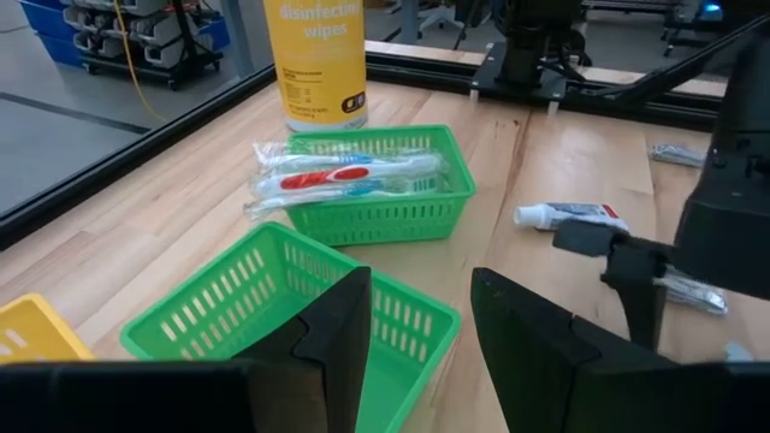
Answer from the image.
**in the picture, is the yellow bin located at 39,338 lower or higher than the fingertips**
The yellow bin located at 39,338 is lower in the picture.

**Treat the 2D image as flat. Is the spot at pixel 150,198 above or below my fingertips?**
In the 2D image, the spot at pixel 150,198 is above the fingertips.

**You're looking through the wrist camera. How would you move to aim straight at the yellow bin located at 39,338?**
It needs 22 centimetres left and 9 centimetres down.

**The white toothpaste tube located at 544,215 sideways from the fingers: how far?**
Roughly 12 centimetres right.

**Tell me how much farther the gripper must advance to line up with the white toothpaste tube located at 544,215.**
Around 22 centimetres to go.

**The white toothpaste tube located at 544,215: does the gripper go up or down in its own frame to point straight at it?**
You'd move down.

